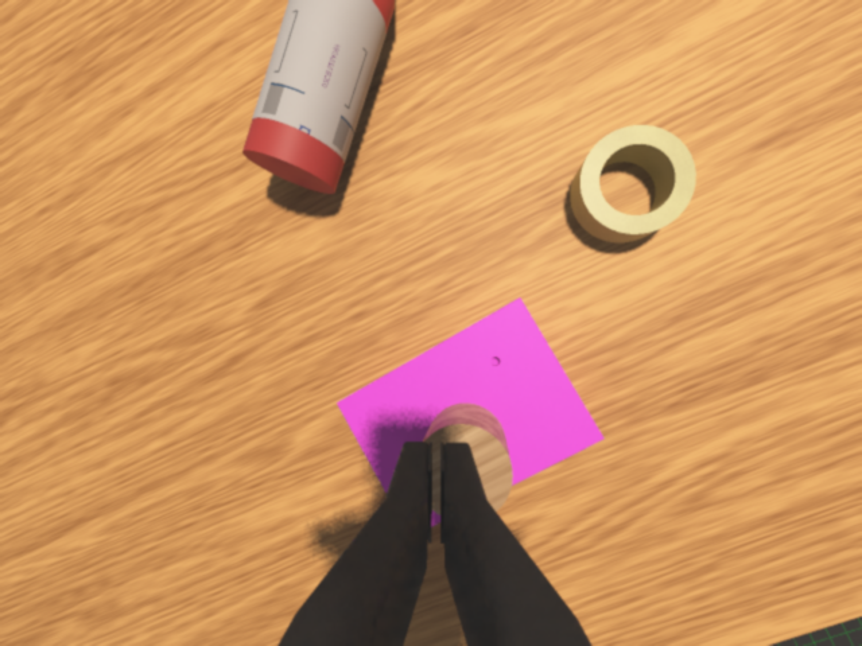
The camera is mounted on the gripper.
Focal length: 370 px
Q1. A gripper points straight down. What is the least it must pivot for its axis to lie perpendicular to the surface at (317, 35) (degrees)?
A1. 16

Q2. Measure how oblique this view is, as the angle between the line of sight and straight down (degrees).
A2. 8

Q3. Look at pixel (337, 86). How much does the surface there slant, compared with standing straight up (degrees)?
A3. 38

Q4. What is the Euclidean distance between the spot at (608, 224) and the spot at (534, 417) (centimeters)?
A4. 9

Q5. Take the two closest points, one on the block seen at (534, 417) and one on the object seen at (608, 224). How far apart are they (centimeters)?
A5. 5

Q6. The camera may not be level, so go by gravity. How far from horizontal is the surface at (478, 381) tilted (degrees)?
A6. 0

